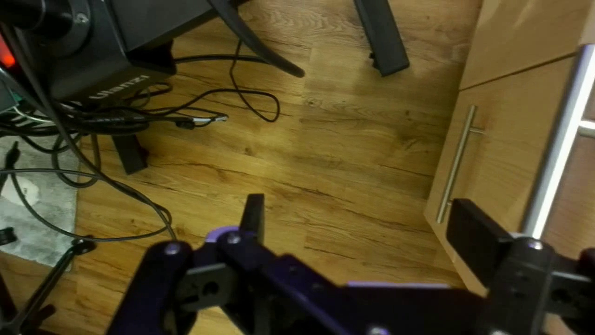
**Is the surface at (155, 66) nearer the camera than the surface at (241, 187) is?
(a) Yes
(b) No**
(a) Yes

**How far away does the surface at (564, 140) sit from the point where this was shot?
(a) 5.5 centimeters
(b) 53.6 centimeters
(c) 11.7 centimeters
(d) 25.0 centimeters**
(d) 25.0 centimeters

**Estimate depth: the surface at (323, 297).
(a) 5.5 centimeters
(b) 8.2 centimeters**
(b) 8.2 centimeters

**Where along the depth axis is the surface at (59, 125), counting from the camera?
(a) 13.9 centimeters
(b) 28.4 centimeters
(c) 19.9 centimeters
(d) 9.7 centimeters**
(b) 28.4 centimeters

